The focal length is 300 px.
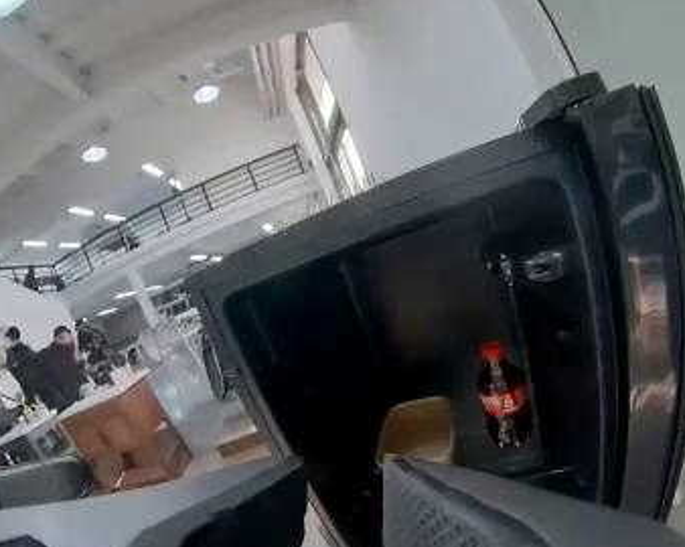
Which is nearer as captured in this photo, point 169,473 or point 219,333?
point 219,333

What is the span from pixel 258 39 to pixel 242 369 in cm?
287.7

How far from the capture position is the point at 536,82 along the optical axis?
1.081m

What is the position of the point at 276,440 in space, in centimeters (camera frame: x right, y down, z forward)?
(-8.1, 20.3, 33.6)

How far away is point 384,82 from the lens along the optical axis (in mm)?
2337

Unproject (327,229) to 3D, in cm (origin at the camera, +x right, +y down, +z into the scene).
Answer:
(-1.2, -3.6, 25.1)

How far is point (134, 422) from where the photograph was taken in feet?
5.198

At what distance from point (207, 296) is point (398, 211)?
0.220 metres

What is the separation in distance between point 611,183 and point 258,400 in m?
0.381

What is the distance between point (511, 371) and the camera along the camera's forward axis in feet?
1.253

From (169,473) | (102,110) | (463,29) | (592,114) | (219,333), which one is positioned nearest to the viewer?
(592,114)

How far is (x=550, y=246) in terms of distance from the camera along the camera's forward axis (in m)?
0.241

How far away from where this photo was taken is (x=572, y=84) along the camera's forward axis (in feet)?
0.458

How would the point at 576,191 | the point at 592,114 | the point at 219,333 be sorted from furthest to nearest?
the point at 219,333, the point at 576,191, the point at 592,114

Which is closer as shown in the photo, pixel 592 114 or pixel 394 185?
pixel 592 114

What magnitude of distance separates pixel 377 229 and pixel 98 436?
2.445m

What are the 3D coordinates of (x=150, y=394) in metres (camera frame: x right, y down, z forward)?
(-1.376, 0.839, 1.876)

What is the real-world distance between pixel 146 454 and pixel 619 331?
7.862 ft

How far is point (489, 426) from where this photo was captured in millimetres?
401

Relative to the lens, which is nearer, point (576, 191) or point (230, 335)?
point (576, 191)

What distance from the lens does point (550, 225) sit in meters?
0.232

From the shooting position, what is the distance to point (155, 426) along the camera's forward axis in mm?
1768

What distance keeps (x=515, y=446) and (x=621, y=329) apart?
319 mm
